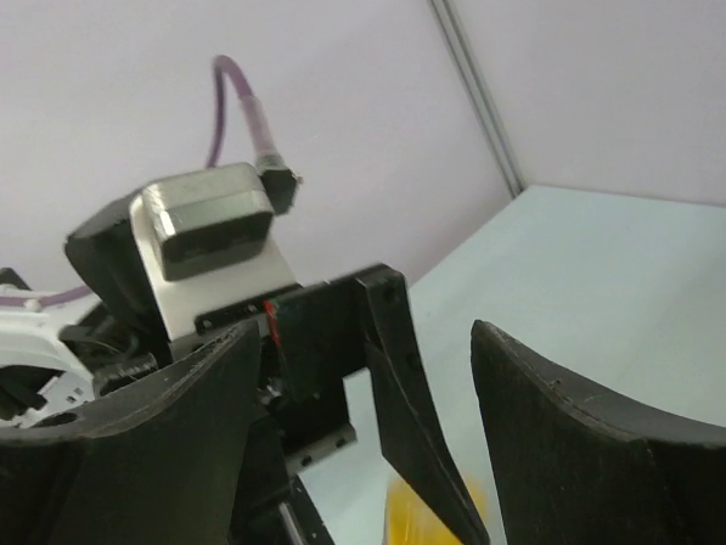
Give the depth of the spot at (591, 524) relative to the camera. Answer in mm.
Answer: The spot at (591, 524) sits about 69 mm away.
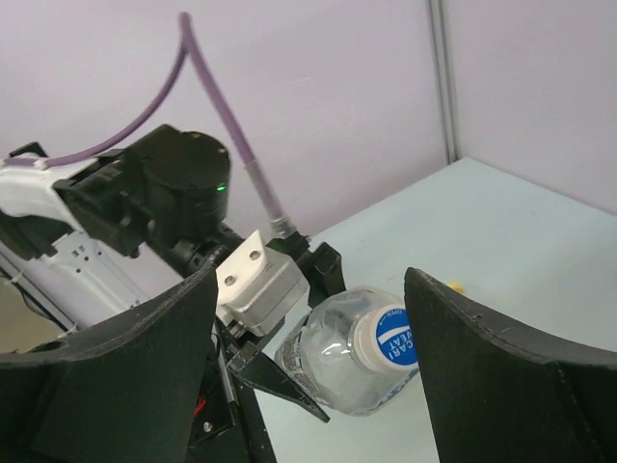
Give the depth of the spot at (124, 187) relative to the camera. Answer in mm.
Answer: The spot at (124, 187) sits about 300 mm away.
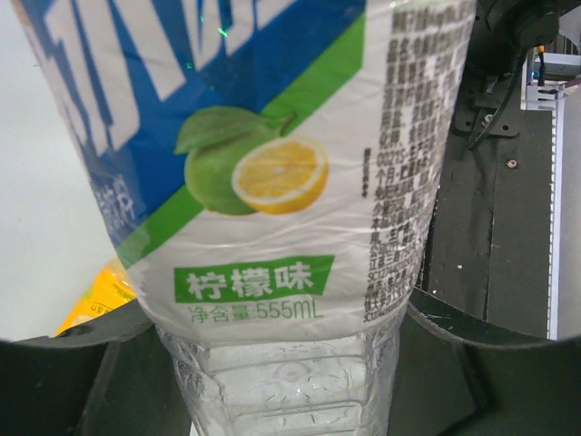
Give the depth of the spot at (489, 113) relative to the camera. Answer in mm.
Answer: The spot at (489, 113) sits about 395 mm away.
